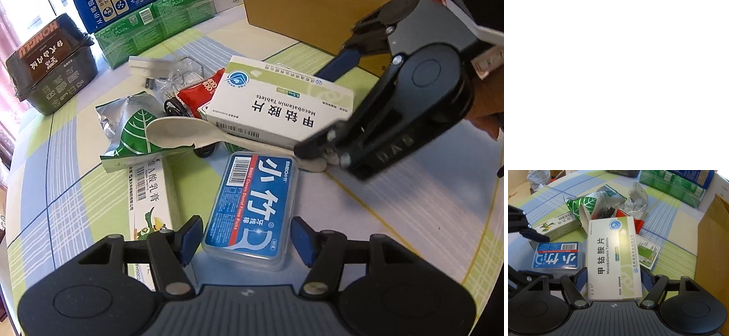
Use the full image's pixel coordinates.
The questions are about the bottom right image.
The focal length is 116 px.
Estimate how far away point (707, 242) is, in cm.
18.8
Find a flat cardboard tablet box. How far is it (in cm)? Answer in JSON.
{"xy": [612, 257], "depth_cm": 15.1}
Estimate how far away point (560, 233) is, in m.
0.218
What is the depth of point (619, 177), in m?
0.454
